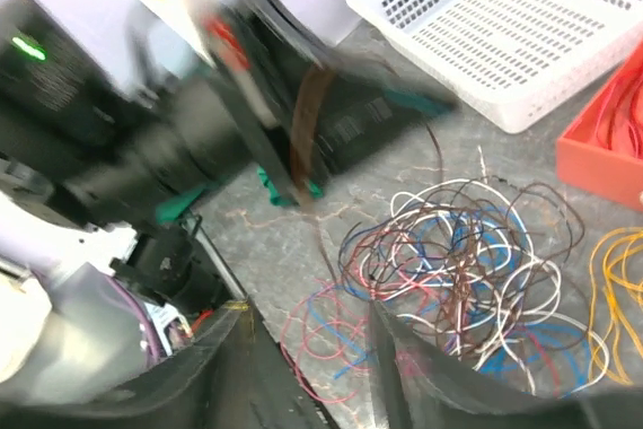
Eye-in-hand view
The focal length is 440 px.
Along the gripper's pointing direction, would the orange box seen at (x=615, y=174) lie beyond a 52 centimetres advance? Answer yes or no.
no
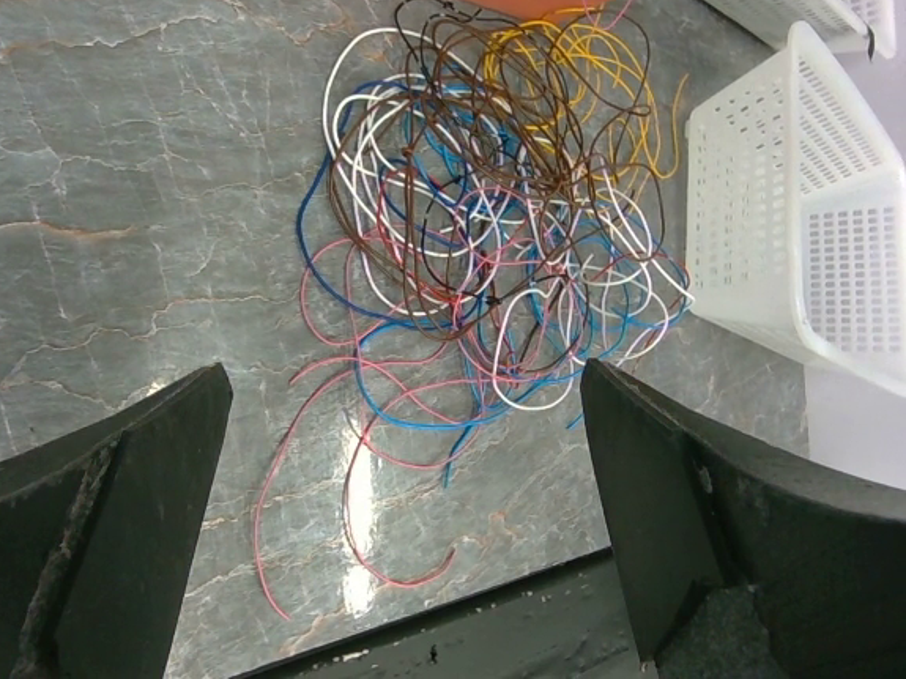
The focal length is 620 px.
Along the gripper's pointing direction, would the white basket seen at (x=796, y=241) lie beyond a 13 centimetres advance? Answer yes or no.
yes
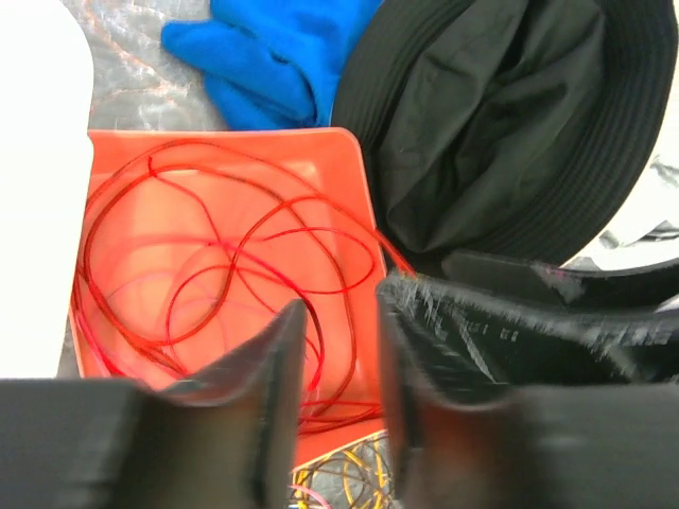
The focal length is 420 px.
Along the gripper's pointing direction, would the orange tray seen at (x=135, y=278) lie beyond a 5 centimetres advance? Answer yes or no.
yes
